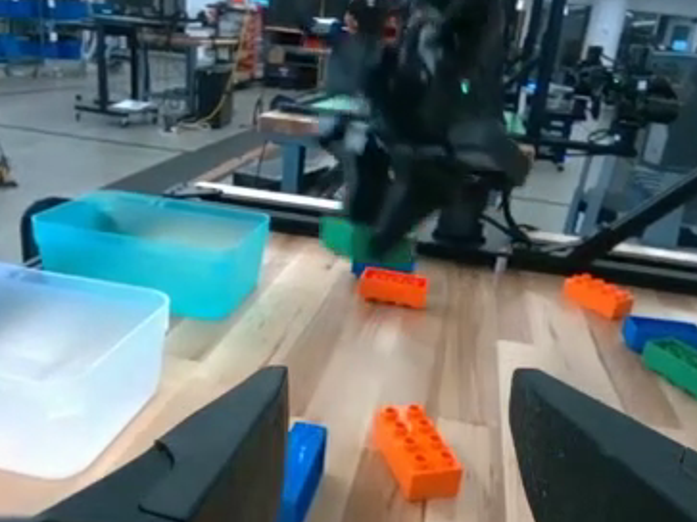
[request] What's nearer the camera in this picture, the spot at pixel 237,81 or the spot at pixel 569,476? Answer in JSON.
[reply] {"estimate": "spot at pixel 569,476"}
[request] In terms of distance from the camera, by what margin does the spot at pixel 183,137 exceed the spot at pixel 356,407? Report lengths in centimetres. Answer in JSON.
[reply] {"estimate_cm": 424.7}
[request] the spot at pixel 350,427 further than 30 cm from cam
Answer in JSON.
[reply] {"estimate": true}
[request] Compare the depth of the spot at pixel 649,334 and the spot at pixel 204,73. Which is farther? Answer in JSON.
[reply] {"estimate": "spot at pixel 204,73"}
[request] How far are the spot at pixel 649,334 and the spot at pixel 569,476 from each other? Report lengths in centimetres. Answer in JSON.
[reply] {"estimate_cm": 52.1}
